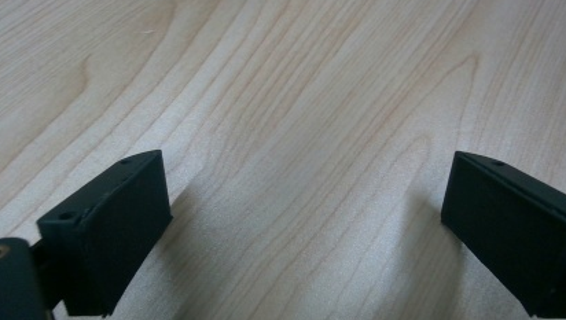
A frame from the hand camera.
How much distance separates the camera from the spot at (416, 224)?
a. 30.0 centimeters
b. 16.9 centimeters
c. 9.6 centimeters
d. 53.2 centimeters
c
How much distance separates the camera from the spot at (517, 238)?
a. 3.0 centimeters
b. 6.6 centimeters
b
How much distance separates the camera from the spot at (543, 89)?
a. 11.9 centimeters
b. 23.7 centimeters
a
How much distance separates the camera from the spot at (48, 201)?
a. 3.5 centimeters
b. 9.8 centimeters
c. 5.8 centimeters
d. 16.6 centimeters
b
How much distance separates the camera from the spot at (396, 311)?
a. 8.5 centimeters
b. 15.0 centimeters
a
